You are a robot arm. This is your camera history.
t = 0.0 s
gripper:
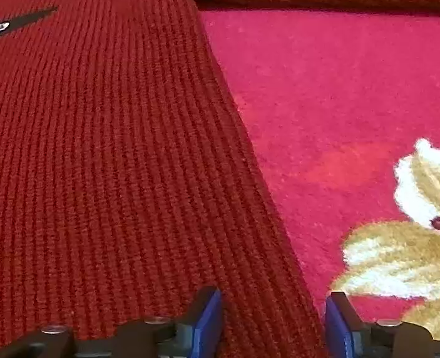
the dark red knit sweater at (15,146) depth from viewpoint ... 9.1 inches
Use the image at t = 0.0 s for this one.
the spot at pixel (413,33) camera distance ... 11.1 inches
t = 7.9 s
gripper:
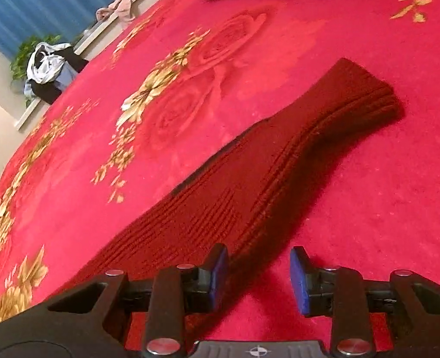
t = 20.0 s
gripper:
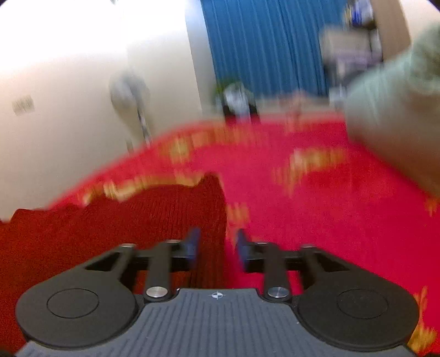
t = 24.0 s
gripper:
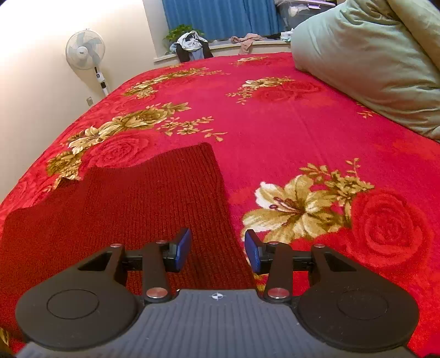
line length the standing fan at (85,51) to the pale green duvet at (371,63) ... 85.0 inches
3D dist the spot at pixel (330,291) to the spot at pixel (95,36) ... 88.0 inches
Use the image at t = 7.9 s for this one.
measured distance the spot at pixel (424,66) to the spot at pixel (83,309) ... 10.0 inches
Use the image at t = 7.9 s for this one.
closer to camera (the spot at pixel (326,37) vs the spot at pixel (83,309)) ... the spot at pixel (83,309)
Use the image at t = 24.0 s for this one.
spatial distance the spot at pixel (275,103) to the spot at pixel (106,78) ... 81.7 inches
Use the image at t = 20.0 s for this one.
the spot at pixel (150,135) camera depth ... 84.7 inches
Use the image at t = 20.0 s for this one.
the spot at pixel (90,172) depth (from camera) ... 64.0 inches
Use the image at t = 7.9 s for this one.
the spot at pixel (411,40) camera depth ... 8.7 inches
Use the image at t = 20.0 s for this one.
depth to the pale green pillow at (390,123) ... 15.9 inches
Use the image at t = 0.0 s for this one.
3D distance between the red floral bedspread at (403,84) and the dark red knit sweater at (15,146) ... 8.5 inches
